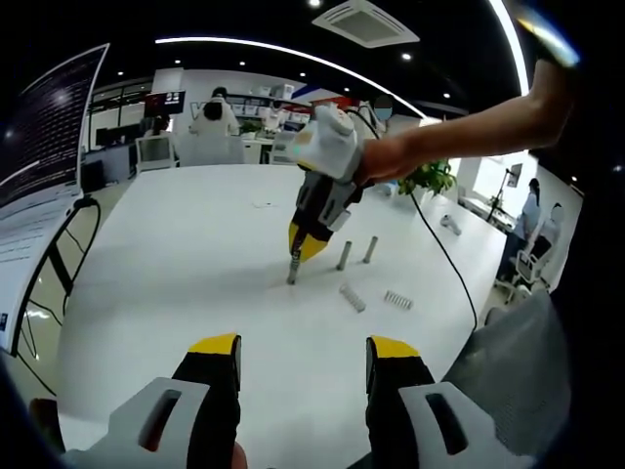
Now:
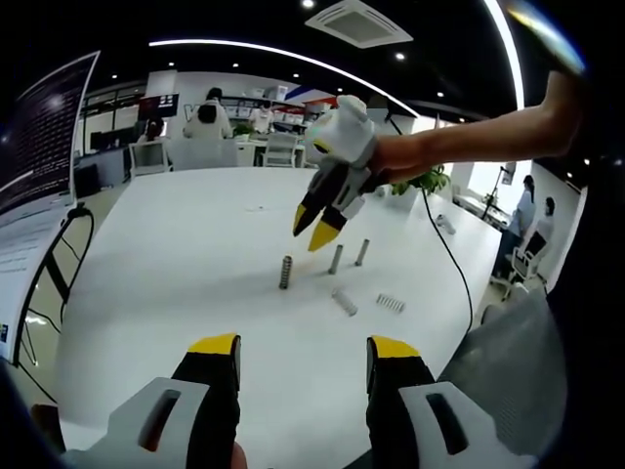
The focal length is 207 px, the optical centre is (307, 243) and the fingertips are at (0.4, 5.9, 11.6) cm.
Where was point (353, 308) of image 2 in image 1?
[361, 305]
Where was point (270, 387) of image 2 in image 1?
[273, 383]
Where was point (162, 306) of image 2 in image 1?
[166, 300]
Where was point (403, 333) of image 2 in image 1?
[407, 332]
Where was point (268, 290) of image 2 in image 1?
[274, 286]
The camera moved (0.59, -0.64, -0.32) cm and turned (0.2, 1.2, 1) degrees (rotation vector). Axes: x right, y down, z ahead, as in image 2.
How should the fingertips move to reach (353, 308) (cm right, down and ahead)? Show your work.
Match in image 1: (361, 305)
Lens distortion: small
With the camera's turn undone = (361, 305) rotated by (-0.2, -1.2, -1) degrees = (358, 305)
Disparity in x = 358 - 353 = 5 px, too small to triangulate
Estimated depth ≈ 30.7 cm
Right of the camera ≈ 7.3 cm
Down from the camera ≈ 10.3 cm
From the fingertips = (right, down, depth) - fingertips = (7.3, 10.3, 30.7) - (0.4, 5.9, 11.6) = (6.9, 4.4, 19.1) cm
Between the fingers? no
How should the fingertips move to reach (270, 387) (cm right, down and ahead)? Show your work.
Match in image 1: (273, 383)
Lens distortion: too large to triangulate
Estimated depth ≈ 18.4 cm
Right of the camera ≈ -4.1 cm
Down from the camera ≈ 15.8 cm
From the fingertips = (right, down, depth) - fingertips = (-4.1, 15.8, 18.4) - (0.4, 5.9, 11.6) = (-4.5, 9.9, 6.8) cm
Between the fingers? no
